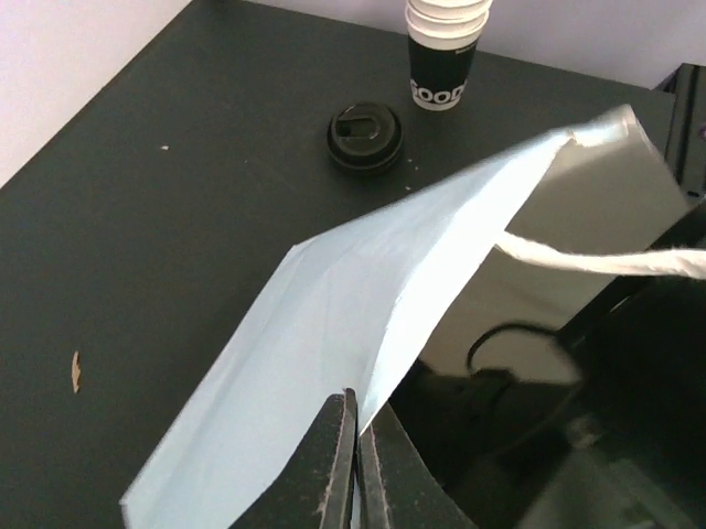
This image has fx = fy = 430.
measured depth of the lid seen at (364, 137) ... 47.0 cm.
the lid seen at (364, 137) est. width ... 8.1 cm.
